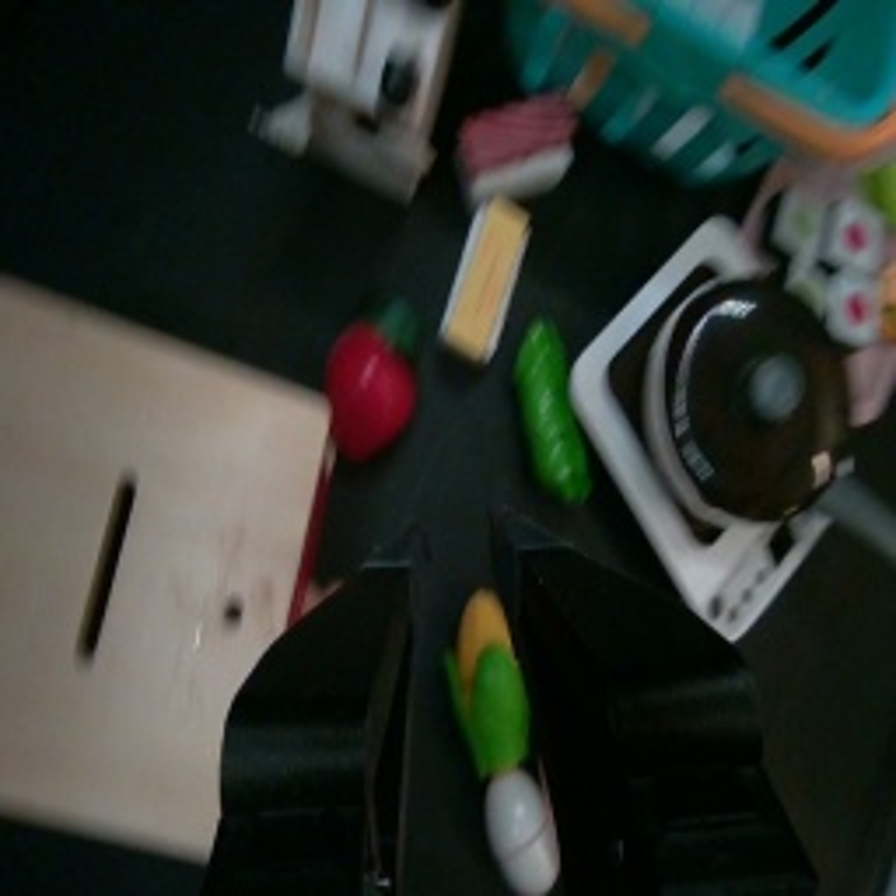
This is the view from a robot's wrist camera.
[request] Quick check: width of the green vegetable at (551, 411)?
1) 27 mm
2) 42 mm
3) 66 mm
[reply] 1) 27 mm
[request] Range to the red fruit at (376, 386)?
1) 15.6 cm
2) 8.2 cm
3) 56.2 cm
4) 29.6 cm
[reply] 4) 29.6 cm
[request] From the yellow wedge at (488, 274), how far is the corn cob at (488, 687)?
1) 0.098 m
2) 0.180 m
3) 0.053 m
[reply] 2) 0.180 m
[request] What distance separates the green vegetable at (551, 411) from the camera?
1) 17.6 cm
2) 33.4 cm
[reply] 2) 33.4 cm
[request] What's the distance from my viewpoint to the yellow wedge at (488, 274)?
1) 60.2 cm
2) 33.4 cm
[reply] 2) 33.4 cm
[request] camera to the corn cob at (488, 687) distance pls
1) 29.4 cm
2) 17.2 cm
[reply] 1) 29.4 cm
